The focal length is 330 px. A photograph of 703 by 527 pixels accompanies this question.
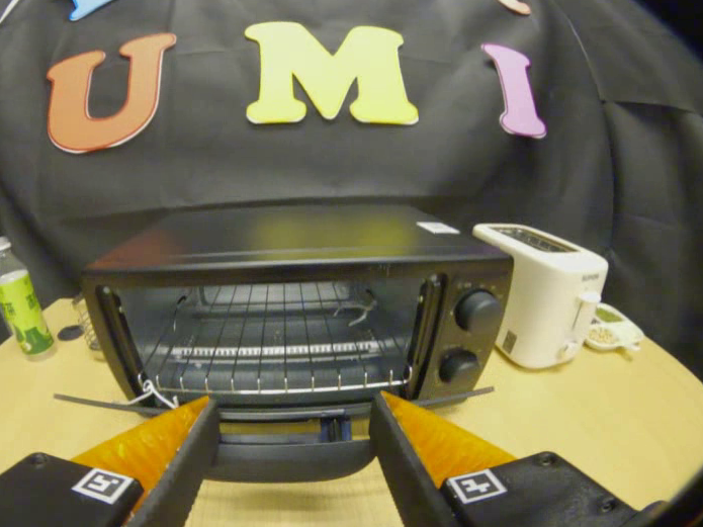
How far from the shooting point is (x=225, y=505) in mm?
177

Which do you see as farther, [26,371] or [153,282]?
[26,371]

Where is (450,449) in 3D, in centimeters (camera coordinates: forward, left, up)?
(9.1, -3.6, -7.0)

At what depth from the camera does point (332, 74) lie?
573 mm

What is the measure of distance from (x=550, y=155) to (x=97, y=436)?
1073 mm

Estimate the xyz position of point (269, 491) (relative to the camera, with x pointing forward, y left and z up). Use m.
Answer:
(0.200, 0.057, -0.210)

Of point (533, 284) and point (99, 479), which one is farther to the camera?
point (533, 284)

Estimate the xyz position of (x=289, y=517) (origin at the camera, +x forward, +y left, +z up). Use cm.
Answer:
(17.5, 3.6, -21.8)

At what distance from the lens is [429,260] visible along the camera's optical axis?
0.218m

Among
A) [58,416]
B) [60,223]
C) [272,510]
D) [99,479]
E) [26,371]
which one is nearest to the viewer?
[99,479]

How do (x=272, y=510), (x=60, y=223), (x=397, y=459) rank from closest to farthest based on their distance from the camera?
1. (x=397, y=459)
2. (x=272, y=510)
3. (x=60, y=223)

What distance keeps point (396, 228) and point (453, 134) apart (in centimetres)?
47.3

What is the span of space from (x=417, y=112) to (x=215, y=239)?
556 mm

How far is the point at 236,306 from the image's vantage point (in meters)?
0.424

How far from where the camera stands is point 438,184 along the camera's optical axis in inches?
25.28

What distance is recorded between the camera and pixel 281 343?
355 millimetres

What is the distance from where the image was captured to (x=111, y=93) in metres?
0.450

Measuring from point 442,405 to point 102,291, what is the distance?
1.101 feet

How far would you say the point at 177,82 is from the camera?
0.492 metres

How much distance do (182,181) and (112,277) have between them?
415mm

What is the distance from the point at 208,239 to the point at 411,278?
0.163 m

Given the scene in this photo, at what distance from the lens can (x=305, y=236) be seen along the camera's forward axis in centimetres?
26.0

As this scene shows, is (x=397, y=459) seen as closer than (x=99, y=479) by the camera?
No
